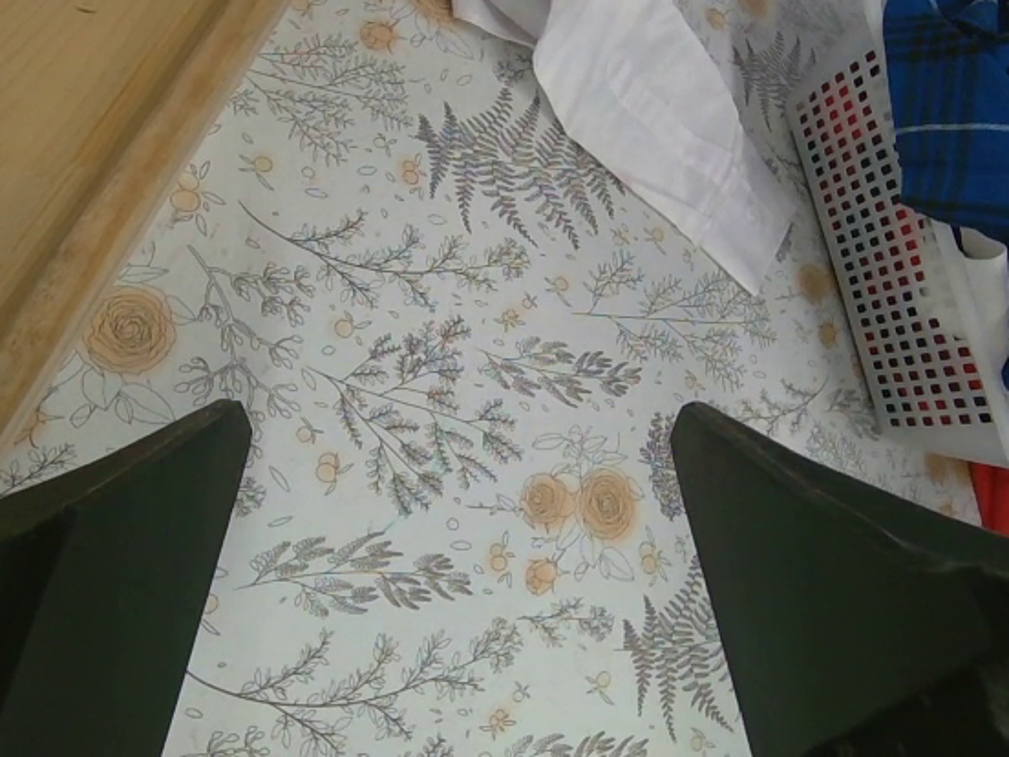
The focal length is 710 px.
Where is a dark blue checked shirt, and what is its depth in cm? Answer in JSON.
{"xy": [969, 30], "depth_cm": 40.6}
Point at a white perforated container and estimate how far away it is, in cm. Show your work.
Location: (933, 373)
Opposite edges: (811, 71), (976, 460)
Apparent span = sqrt((976 - 811)**2 + (460 - 71)**2) = 423 px
Real span ~ 29.0 cm
Depth = focal length * real span / apparent span = 710 * 29.0 / 423 = 48.7 cm
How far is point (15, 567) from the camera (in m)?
0.074
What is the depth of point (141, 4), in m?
0.332
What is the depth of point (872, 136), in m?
0.467
